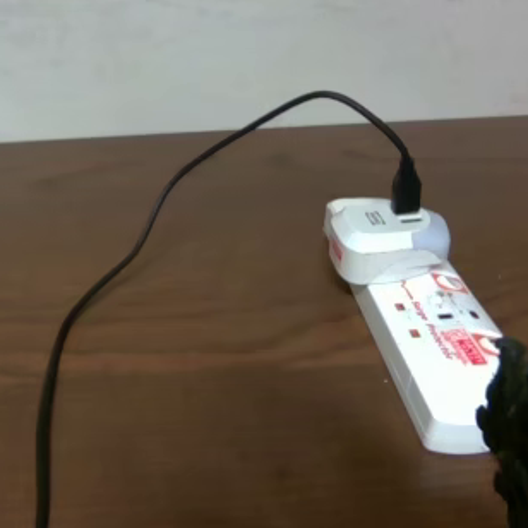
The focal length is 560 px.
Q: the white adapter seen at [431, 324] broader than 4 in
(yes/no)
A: no
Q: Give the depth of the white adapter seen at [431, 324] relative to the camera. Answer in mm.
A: 311 mm
